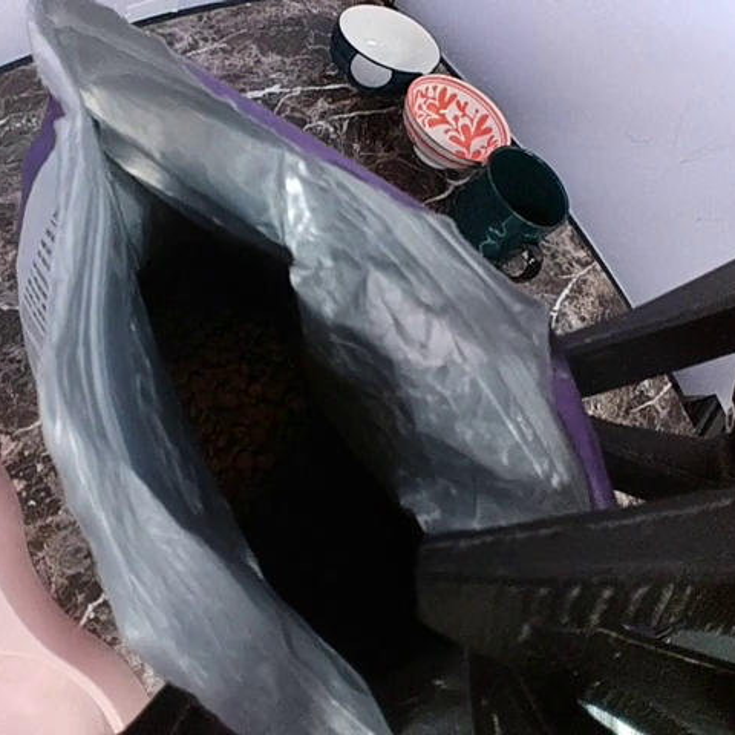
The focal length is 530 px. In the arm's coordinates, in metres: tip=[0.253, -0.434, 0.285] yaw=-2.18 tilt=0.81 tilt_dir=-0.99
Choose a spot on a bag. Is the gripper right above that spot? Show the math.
Bag: pixel (444, 352)
Where the gripper would land: (216, 569)
Gap right in the picture ≈ 0.004 m
Gap up in the picture ≈ 0.050 m
Picture right, in the arm's axes = (cos(yaw), sin(yaw)) = (cos(-2.18), sin(-2.18)) = (-0.572, -0.820)
Picture up, in the arm's axes = (-sin(yaw), cos(yaw)) = (0.820, -0.572)
Move = gap right * picture right + gap up * picture up = 0.004 * (-0.572, -0.820) + 0.050 * (0.820, -0.572) = (0.039, -0.032) m
Goal = tip + move = (0.253, -0.434) + (0.039, -0.032) = (0.292, -0.466) m
Distance to move = sqrt(0.039^2 + (-0.032)^2) = 0.050 m
Lined up (within 0.02 m)? 0.050 >= 0.02, so no
